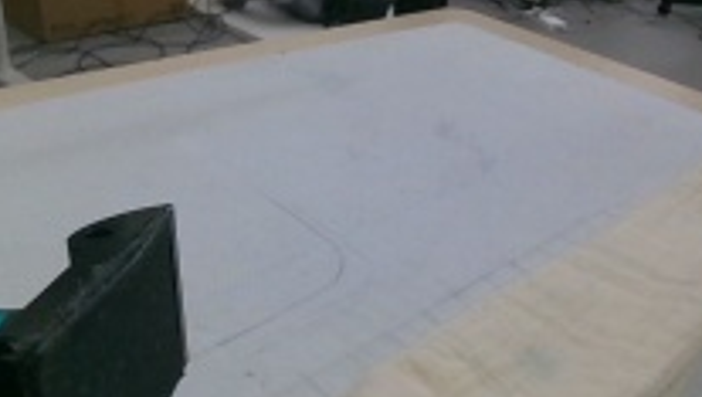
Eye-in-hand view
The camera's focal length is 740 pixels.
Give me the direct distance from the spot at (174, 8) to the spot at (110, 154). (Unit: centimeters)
235.6
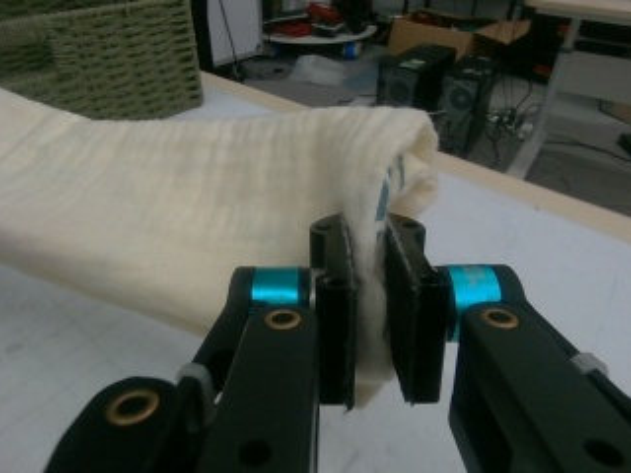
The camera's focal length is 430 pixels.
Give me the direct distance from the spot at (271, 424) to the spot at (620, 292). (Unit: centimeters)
31.7
